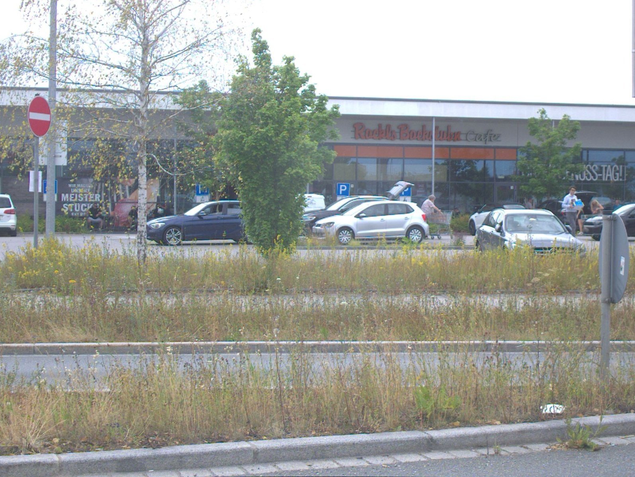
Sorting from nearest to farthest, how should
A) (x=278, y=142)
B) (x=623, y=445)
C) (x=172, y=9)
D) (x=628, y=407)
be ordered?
(x=623, y=445) → (x=628, y=407) → (x=172, y=9) → (x=278, y=142)

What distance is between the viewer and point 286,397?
7997 mm

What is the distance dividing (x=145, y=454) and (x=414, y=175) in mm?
63978

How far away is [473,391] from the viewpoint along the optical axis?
338 inches

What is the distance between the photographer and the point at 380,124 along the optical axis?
230 feet

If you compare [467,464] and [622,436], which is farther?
[622,436]

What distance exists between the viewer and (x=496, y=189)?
251ft

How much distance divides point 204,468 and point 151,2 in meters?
14.1

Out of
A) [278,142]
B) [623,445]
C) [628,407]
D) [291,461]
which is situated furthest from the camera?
[278,142]

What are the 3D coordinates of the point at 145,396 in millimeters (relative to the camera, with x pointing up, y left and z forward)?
(-884, 973, 7664)

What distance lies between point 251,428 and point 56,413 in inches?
43.1

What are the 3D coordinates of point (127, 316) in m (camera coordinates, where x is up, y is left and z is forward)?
(-0.84, 2.06, 14.75)

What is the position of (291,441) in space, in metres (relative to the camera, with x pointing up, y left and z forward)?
(-1.12, 0.14, 7.56)

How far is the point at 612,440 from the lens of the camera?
26.7ft

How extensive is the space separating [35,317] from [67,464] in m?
8.28

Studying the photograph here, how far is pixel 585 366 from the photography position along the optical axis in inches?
359

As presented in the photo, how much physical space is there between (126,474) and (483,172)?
72.8 m

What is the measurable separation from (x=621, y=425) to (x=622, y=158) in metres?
59.3

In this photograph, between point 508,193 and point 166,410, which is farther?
point 508,193

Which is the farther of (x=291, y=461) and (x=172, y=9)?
(x=172, y=9)

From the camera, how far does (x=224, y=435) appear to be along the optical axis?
25.0 feet

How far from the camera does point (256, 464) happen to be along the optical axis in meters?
7.24

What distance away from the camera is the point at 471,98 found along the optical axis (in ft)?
219
